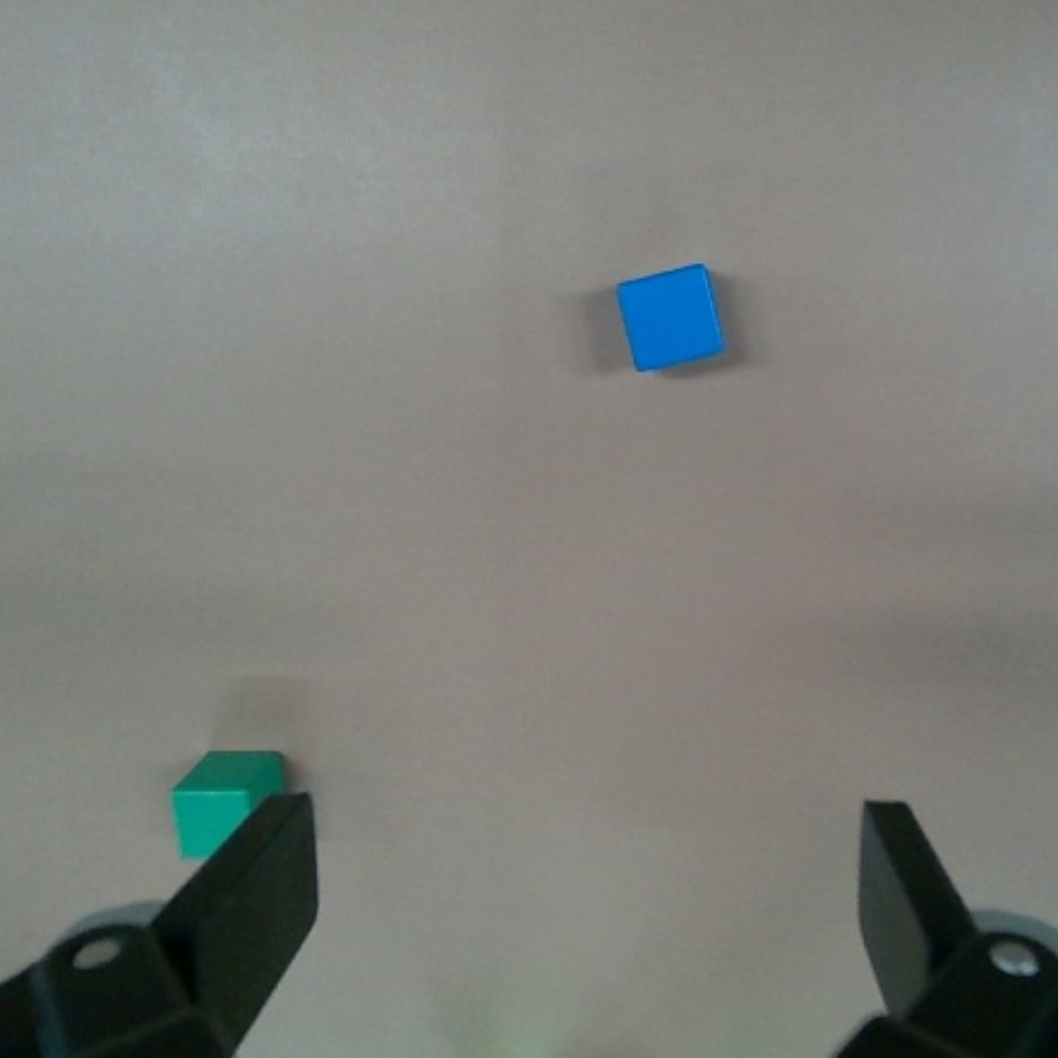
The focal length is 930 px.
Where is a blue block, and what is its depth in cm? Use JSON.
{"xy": [670, 315], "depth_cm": 50.5}
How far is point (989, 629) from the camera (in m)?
0.60
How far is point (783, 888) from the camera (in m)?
0.64
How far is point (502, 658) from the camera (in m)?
0.60
